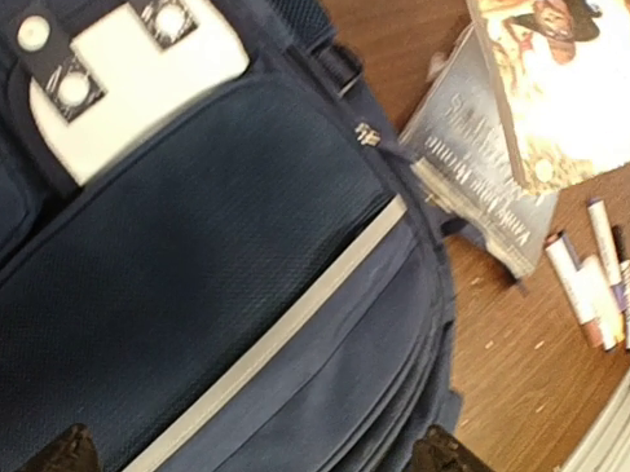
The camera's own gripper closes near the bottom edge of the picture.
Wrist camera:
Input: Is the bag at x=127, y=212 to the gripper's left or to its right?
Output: left
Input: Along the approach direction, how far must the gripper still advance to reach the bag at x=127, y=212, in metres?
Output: 0.107 metres
